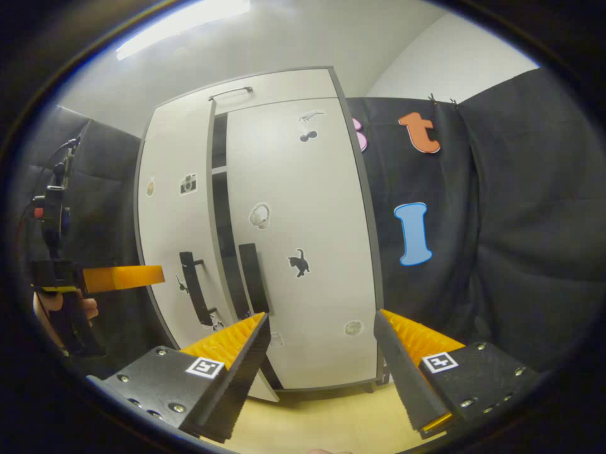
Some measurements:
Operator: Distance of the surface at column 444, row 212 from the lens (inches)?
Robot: Around 29.3 inches.
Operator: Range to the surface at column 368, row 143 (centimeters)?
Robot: Around 80.4 centimeters.
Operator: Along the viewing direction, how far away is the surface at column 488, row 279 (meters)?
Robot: 0.637 meters.
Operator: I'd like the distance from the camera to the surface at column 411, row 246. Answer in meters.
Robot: That's 0.786 meters.
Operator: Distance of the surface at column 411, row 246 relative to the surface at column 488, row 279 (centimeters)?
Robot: Around 48.3 centimeters, point to point.
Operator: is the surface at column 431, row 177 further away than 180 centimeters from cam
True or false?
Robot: False.
